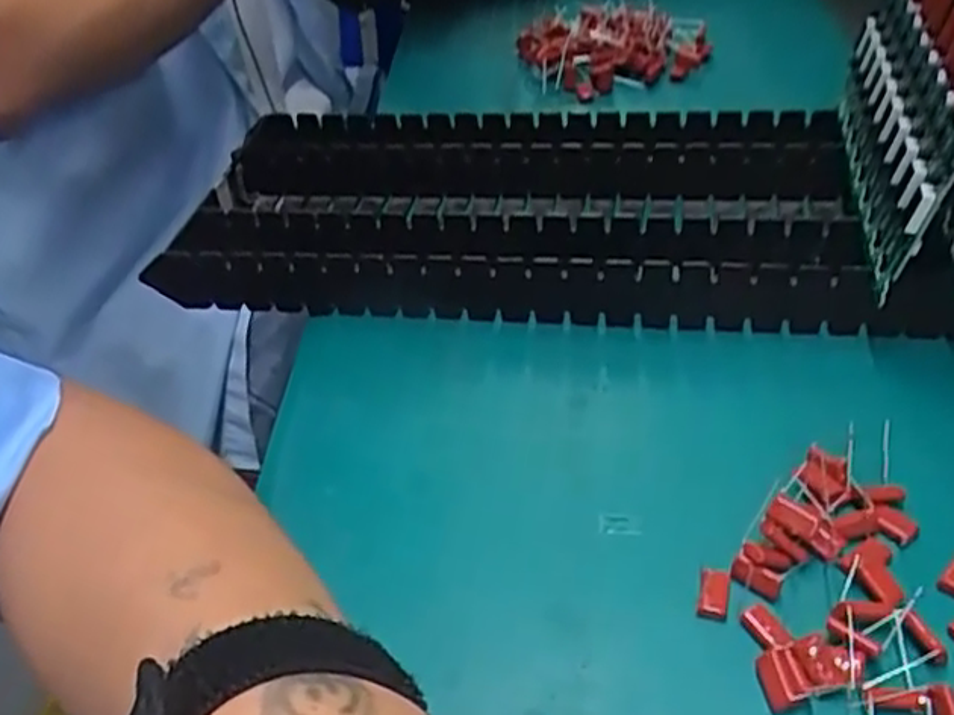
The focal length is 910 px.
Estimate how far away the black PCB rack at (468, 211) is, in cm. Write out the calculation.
Endpoints: (145, 271), (866, 267)
Real size ≈ 34.8 cm
Size in pixels = √((866 - 145)² + (271 - 267)²) = 721 px
Distance = focal length · real size / size in pixels = 910 · 34.8 / 721 = 43.9 cm
